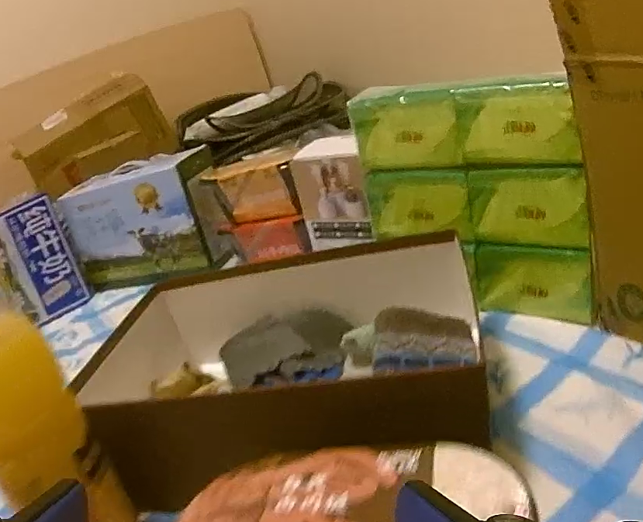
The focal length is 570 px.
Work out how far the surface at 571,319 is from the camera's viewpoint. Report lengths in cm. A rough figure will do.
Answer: Depth: 58 centimetres.
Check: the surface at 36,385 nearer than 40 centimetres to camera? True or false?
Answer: True
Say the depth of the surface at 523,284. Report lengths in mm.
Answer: 604 millimetres, roughly.
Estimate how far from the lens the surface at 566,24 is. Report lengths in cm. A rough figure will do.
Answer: I'd estimate 45 centimetres.
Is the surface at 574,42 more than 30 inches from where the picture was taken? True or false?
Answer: False
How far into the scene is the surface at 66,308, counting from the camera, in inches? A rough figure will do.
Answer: 40 inches.
